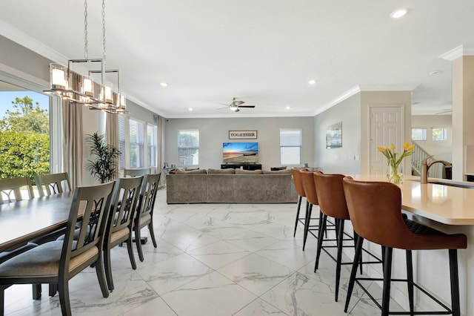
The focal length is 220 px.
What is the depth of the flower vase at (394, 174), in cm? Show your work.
Endpoints: (397, 167), (397, 184)
True span ~ 18.3 cm
Apparent span = 184 - 167 = 17 px
Distance from the camera = focal length * true span / apparent span = 220 * 18.3 / 17 = 236.8 cm
